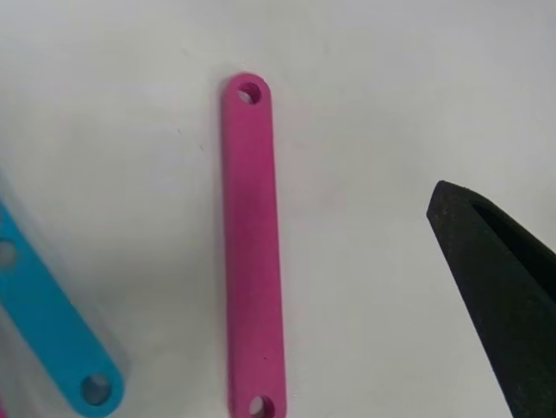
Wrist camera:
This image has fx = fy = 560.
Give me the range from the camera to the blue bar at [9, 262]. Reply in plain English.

Looks like 161 mm.

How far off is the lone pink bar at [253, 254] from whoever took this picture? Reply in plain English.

The depth is 196 mm.

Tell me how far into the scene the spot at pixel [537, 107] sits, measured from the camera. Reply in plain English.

Looks like 287 mm.

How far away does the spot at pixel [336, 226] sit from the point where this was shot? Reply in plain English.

222 mm.

